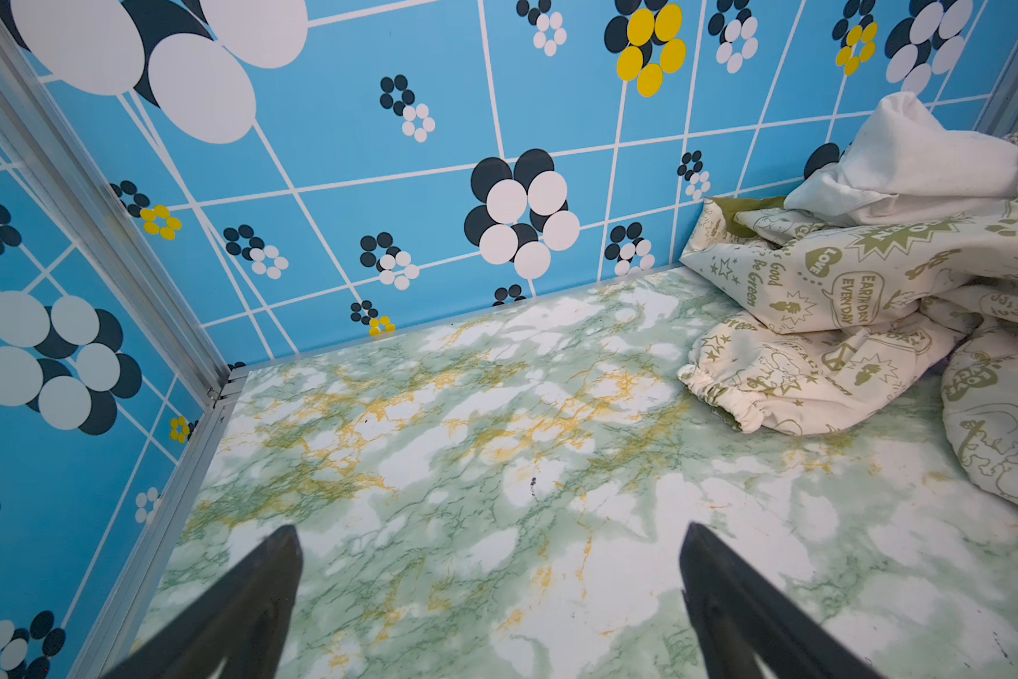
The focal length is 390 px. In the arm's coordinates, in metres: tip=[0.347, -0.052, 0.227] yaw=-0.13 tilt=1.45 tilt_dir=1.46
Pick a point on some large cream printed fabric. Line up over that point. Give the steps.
Large cream printed fabric: pixel (862, 301)
Where the gripper would land: below the image
Error right in the image: about 0.333 m
Error up in the image: about 0.250 m
Image right, in the arm's axes = (cos(yaw), sin(yaw)) = (cos(-0.13), sin(-0.13)) = (0.992, -0.130)
Image up, in the arm's axes = (-sin(yaw), cos(yaw)) = (0.130, 0.992)
Move = error right * image right + error up * image up = 0.333 * (0.992, -0.130) + 0.250 * (0.130, 0.992) = (0.363, 0.205) m
Target = tip + move = (0.347, -0.052) + (0.363, 0.205) = (0.710, 0.153) m
Distance to move = sqrt(0.363^2 + 0.205^2) = 0.417 m
Lined up already (within 0.02 m)? 0.417 >= 0.02, so no
